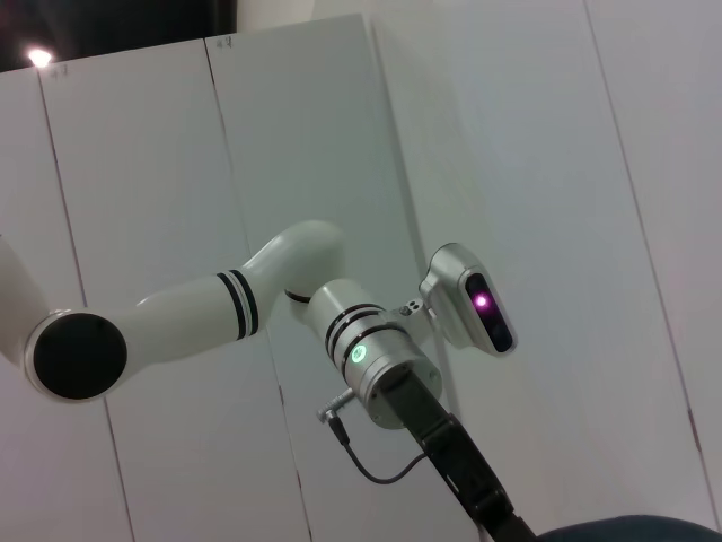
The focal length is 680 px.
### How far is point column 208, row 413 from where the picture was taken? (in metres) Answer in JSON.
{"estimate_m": 1.294}

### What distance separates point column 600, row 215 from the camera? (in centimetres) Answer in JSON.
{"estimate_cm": 70.0}

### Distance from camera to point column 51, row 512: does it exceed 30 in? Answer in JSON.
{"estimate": true}

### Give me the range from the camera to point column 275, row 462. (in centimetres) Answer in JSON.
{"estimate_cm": 129.1}

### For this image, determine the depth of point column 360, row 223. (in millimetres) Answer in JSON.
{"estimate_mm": 1279}

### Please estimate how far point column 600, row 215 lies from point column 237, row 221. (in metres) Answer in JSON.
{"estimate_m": 0.775}

